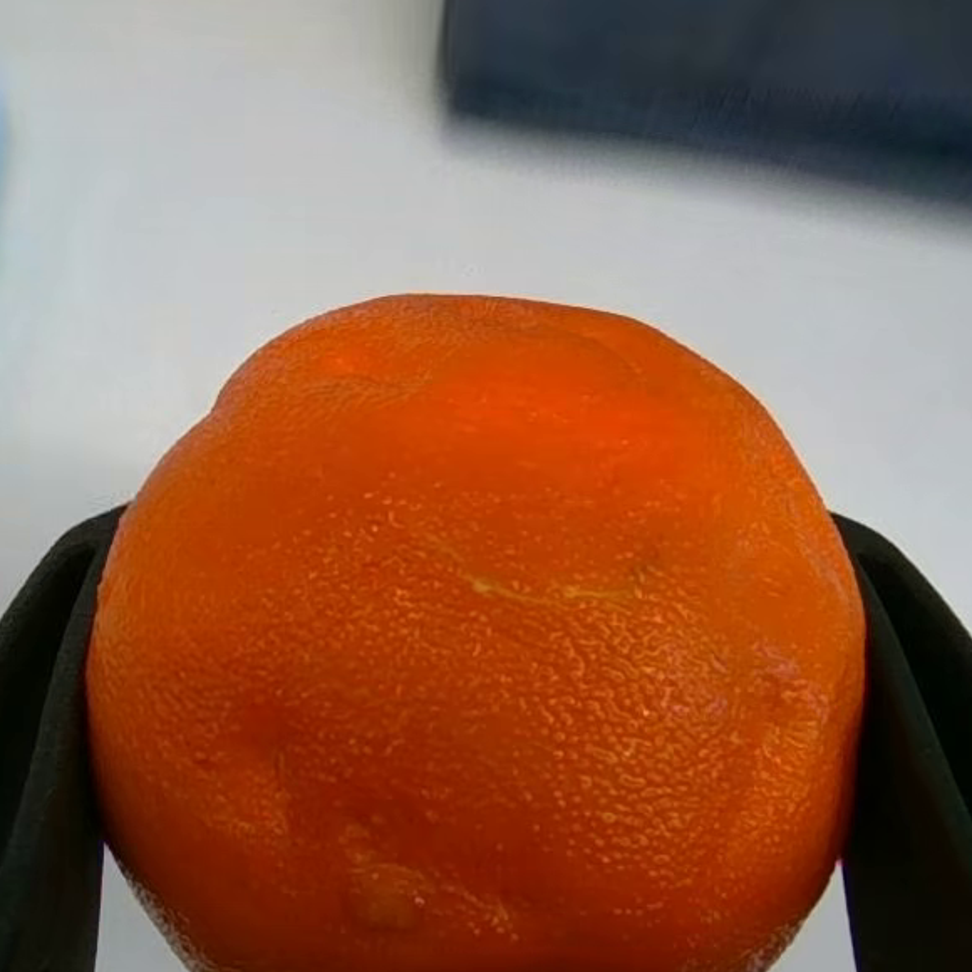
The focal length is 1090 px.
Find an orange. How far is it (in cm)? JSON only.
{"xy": [475, 674], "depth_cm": 7.8}
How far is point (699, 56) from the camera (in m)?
0.261
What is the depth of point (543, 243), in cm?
27.0
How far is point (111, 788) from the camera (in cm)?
9.3
